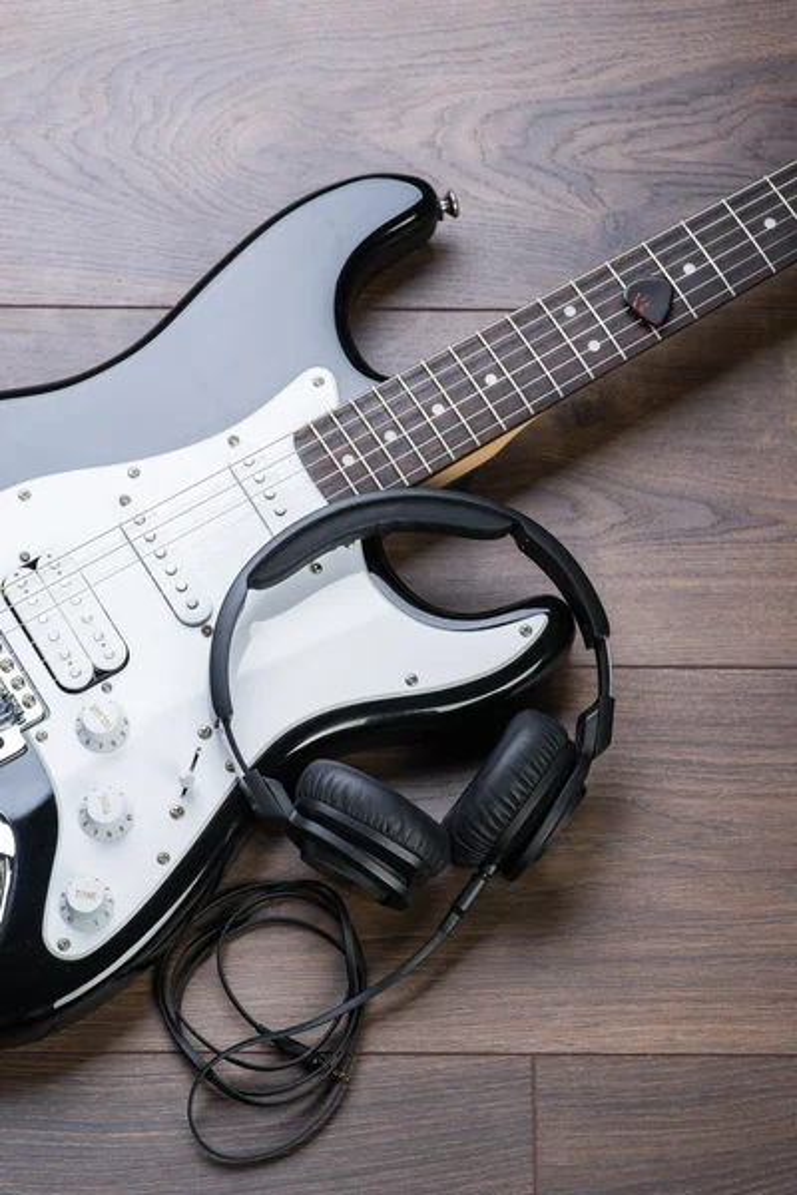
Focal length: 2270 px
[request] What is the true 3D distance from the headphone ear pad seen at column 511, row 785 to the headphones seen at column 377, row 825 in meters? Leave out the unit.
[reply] 0.08
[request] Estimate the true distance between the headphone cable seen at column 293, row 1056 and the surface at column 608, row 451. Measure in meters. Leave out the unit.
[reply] 0.43
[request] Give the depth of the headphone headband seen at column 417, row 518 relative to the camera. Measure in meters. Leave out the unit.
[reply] 1.28
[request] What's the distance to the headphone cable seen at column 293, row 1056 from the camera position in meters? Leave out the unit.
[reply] 1.34
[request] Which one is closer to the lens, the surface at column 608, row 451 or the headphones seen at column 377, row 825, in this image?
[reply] headphones seen at column 377, row 825
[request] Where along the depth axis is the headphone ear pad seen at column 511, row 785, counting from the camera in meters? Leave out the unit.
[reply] 1.27
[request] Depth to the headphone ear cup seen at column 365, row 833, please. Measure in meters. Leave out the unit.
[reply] 1.25
